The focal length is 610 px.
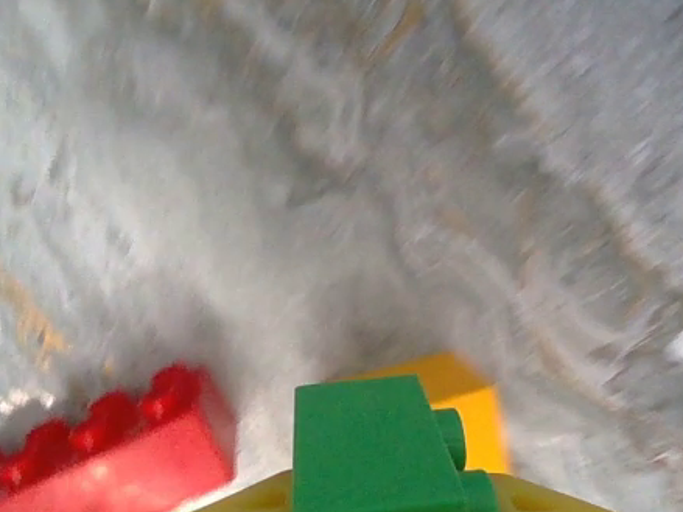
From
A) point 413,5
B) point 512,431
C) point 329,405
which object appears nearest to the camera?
point 329,405

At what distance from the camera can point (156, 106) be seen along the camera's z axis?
151mm

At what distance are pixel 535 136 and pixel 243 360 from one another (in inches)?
3.93

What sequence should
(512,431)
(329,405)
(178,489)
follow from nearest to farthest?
(329,405), (178,489), (512,431)

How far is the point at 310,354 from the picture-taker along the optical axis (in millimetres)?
165

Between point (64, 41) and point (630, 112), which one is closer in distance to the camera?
point (64, 41)

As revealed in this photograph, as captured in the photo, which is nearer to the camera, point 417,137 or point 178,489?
point 178,489

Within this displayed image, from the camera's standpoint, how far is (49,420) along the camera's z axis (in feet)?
0.51

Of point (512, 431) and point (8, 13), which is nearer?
point (8, 13)

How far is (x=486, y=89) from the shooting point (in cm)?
16.2

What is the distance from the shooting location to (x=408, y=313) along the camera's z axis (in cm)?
16.7

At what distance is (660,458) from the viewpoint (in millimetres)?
186

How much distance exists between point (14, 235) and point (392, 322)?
0.315ft

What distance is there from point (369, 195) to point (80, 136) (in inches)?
2.80

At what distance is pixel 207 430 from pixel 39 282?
0.06 m

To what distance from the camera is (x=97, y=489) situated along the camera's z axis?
0.13 metres

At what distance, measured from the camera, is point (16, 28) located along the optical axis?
0.14m

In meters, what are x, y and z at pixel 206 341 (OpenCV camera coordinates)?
(-0.035, 0.022, 0.161)

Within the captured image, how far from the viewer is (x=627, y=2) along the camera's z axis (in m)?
0.16

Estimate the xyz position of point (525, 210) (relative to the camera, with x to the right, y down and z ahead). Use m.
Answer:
(0.051, -0.013, 0.168)

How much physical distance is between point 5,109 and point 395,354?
0.11 metres

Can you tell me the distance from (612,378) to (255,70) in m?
0.14

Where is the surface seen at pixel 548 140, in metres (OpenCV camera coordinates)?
(0.057, -0.032, 0.167)
